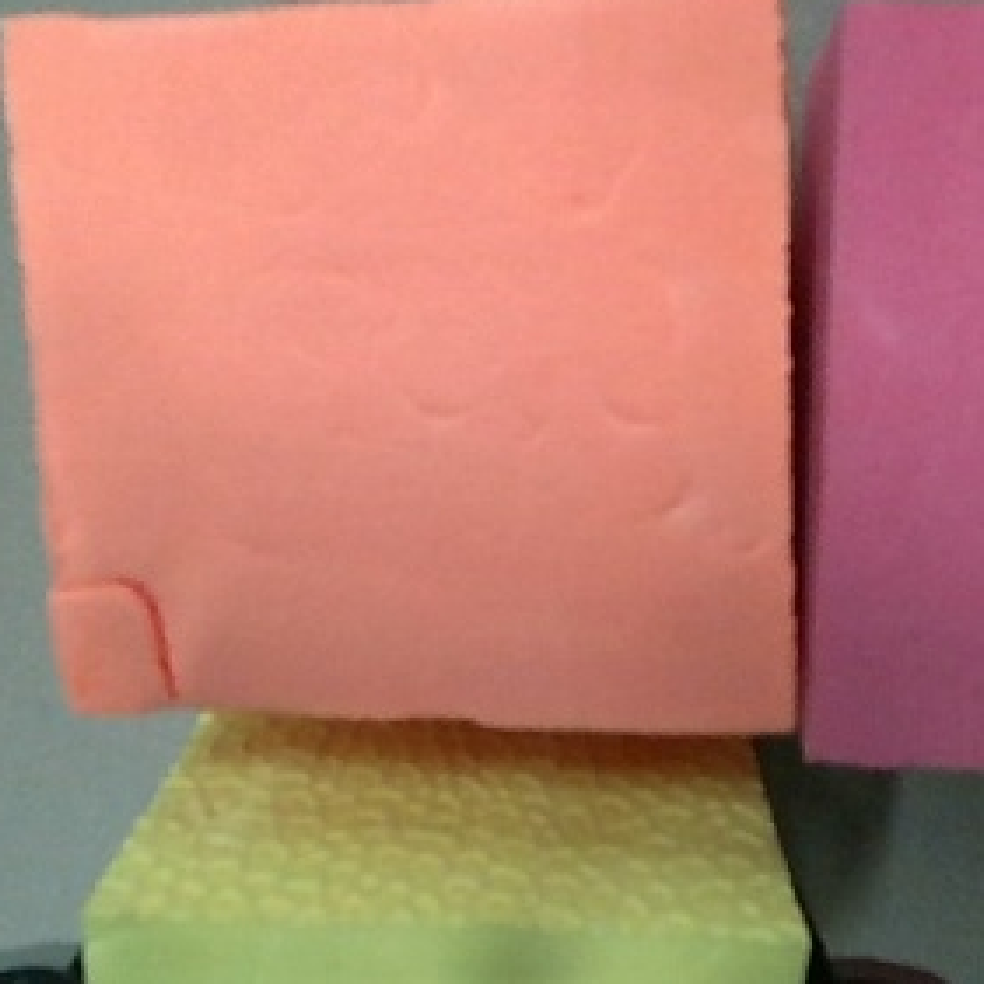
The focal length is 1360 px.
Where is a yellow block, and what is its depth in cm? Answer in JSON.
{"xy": [428, 975], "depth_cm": 11.0}
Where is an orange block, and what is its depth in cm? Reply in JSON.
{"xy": [404, 288], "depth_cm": 10.6}
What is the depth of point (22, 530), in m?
0.177
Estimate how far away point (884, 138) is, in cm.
10.0
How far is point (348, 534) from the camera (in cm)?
11.0
